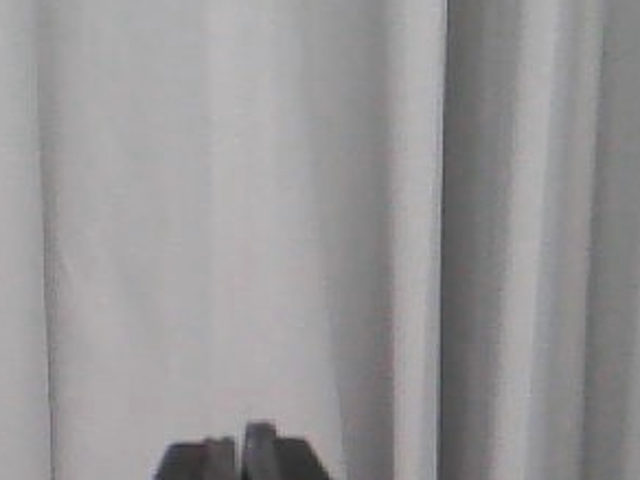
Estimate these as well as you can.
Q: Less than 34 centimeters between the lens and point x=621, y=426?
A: no
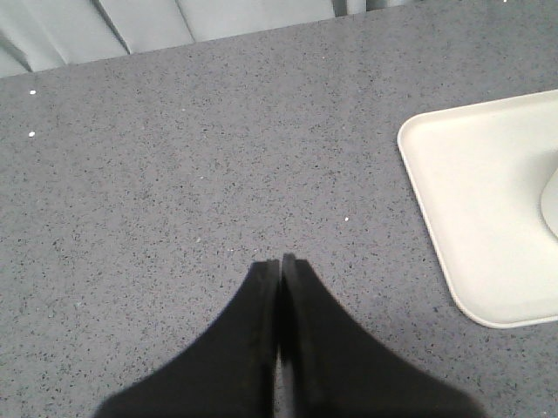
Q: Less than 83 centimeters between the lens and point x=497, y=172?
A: yes
